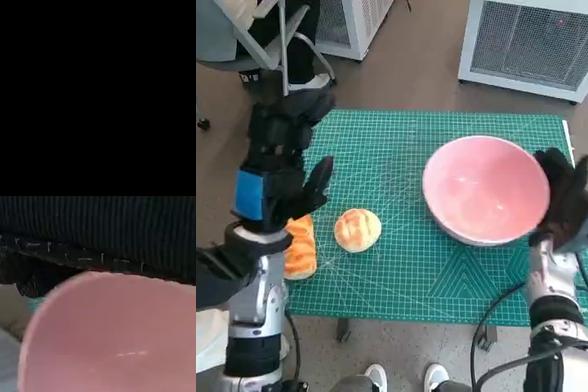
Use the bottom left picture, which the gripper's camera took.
- Along the viewing direction, how far away is the point at (195, 388)?
(A) 8.2 inches (B) 5.5 inches
- (B)
- Tell me the distance from the viewpoint to the point at (45, 380).
(A) 5.8 inches (B) 11.8 inches
- (A)
- I want to know how far the point at (139, 384) is from the camera.
(A) 11.9 inches (B) 6.0 inches
- (B)
- From this vantage point, how far off is the point at (181, 356)?
(A) 17.7 inches (B) 9.7 inches (C) 2.9 inches (D) 5.3 inches
- (D)
- how far the point at (195, 388) from the point at (128, 315)
(A) 0.8 inches (B) 1.7 inches
- (B)
- Depth to the point at (119, 380), please.
(A) 20.0 inches (B) 11.0 inches (C) 3.3 inches (D) 6.1 inches
- (D)
- Tell me the distance between the camera and the point at (89, 367).
(A) 5.9 inches (B) 2.9 inches (C) 4.2 inches
- (A)
- Estimate depth: the point at (128, 315).
(A) 10.2 inches (B) 5.0 inches
- (B)
